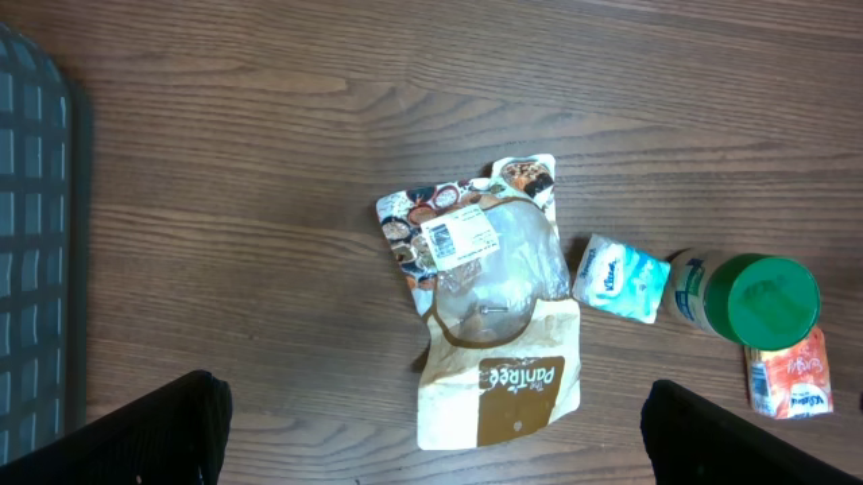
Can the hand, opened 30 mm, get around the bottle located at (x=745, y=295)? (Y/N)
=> N
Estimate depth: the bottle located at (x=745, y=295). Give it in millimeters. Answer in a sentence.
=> It's 293 mm away.
